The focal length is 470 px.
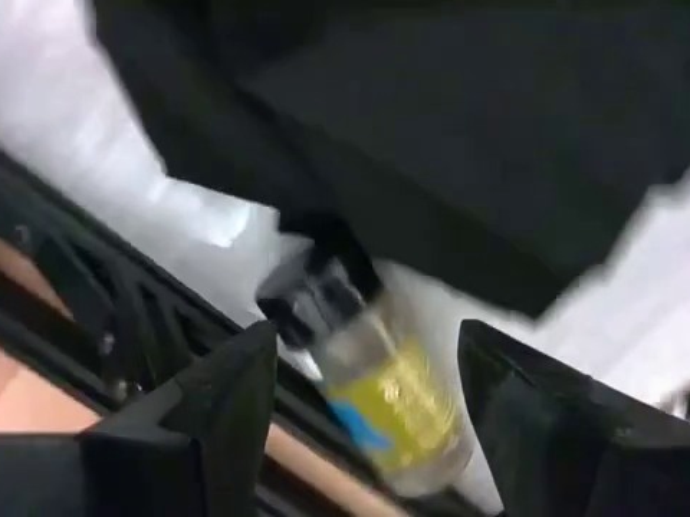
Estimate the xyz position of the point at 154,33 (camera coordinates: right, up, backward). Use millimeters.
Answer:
(-67, 79, -161)

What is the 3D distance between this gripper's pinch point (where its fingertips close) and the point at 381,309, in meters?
0.068

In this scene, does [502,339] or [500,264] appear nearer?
[502,339]

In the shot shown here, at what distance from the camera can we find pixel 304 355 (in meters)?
0.177

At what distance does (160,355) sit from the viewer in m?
0.170

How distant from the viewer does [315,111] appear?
16.2cm

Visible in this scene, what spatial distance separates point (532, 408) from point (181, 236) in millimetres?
171

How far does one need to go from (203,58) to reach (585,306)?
193mm

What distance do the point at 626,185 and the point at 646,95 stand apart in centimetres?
2.7

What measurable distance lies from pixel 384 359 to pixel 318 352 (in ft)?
0.084

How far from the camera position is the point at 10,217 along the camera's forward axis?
0.607 feet

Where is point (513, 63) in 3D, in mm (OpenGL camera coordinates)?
(53, 61, -148)

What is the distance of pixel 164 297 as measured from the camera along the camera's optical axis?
0.641ft

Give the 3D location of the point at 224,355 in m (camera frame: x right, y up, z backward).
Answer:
(-0.021, -0.017, -0.082)

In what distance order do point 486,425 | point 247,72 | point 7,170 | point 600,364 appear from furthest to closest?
1. point 600,364
2. point 7,170
3. point 247,72
4. point 486,425

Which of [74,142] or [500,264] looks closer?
[500,264]

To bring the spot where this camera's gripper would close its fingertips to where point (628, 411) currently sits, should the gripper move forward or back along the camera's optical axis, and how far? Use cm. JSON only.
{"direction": "back", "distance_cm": 4.4}

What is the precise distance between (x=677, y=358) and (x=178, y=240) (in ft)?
0.794

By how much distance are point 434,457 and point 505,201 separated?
0.111m

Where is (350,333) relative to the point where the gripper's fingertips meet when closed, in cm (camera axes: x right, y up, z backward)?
(-0.5, -0.8, -6.2)

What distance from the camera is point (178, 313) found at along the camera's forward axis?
19.6cm

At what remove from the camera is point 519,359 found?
83 millimetres

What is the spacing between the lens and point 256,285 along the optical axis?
8.48 inches

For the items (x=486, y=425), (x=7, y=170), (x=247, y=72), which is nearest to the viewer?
(x=486, y=425)

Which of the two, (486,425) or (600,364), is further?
(600,364)

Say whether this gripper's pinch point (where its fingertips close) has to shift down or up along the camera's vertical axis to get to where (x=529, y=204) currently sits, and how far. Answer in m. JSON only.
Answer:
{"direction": "up", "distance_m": 0.038}

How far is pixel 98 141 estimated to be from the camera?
191 millimetres
